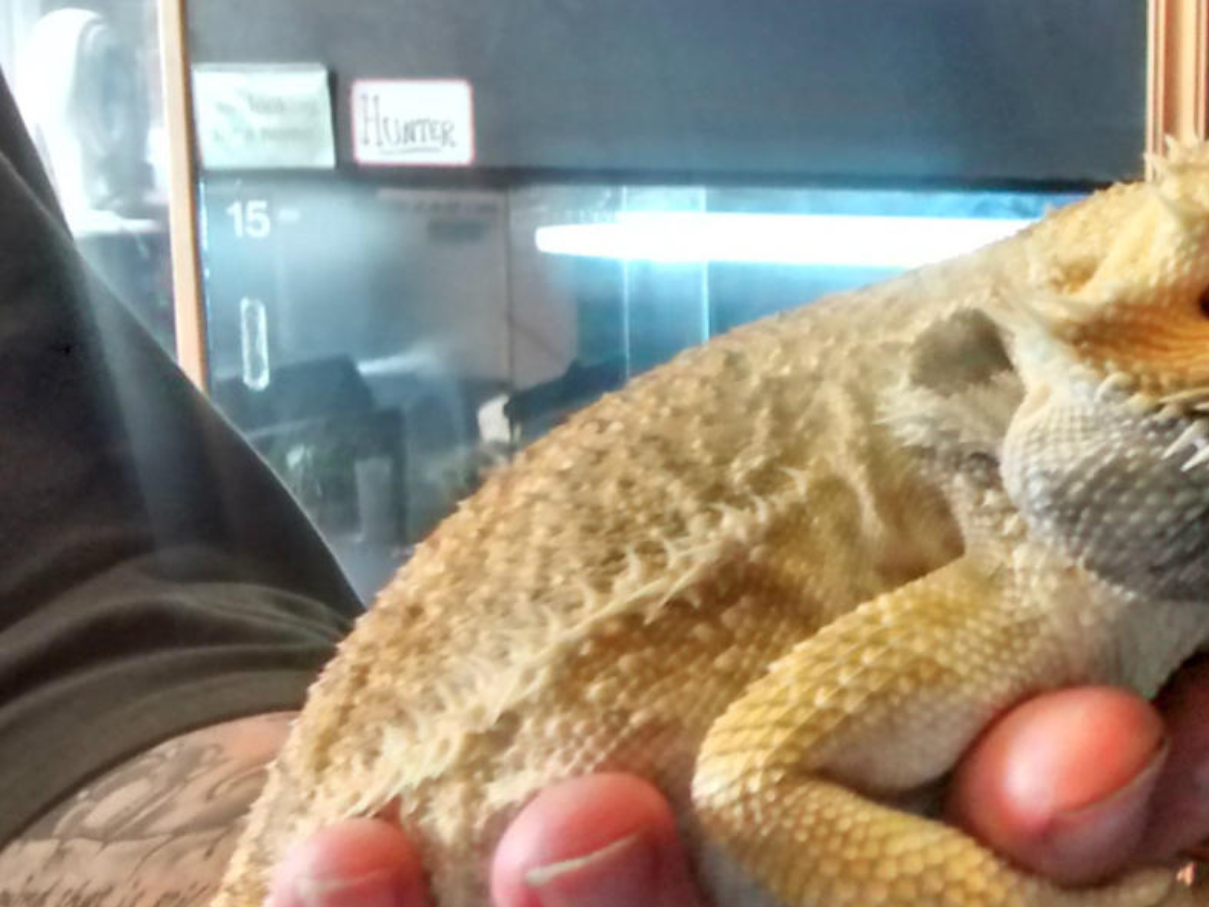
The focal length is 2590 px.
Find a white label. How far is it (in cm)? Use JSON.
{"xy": [264, 117], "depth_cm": 137.3}
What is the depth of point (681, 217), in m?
1.32
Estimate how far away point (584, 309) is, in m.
1.36
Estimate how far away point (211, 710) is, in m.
0.81
